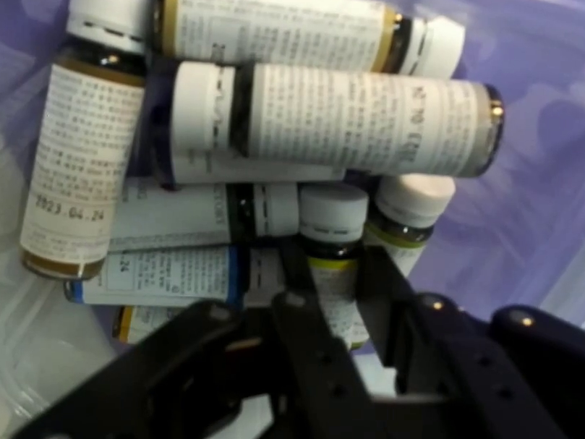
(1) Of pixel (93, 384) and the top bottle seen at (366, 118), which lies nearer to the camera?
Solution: pixel (93, 384)
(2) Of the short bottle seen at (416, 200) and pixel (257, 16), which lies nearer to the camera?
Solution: pixel (257, 16)
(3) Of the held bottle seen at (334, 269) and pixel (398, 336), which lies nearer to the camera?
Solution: pixel (398, 336)
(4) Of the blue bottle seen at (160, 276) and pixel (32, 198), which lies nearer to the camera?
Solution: pixel (32, 198)
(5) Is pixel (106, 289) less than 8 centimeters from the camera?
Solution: nope
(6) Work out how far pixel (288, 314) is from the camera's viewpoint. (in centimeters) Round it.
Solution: 12 centimeters
